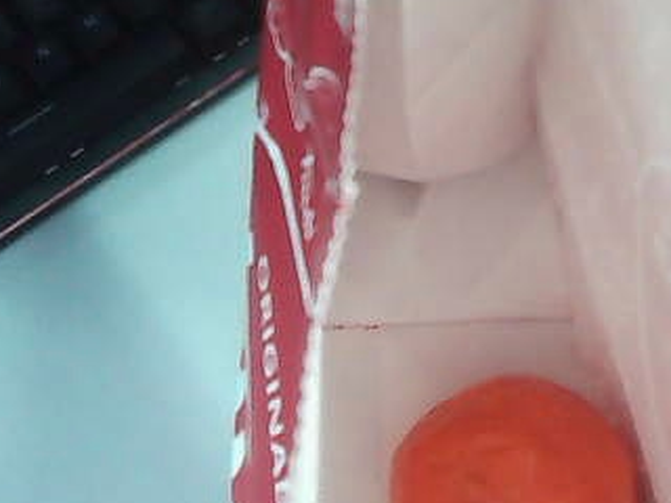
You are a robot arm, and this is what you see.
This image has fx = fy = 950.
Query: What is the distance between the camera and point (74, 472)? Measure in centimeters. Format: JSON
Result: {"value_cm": 33.9}
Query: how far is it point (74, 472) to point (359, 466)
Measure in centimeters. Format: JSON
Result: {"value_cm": 11.8}
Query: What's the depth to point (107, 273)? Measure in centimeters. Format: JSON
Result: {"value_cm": 35.7}
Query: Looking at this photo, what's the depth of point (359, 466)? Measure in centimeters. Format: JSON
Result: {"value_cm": 27.3}
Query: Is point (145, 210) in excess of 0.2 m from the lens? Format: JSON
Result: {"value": true}
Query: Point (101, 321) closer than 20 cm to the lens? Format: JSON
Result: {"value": false}
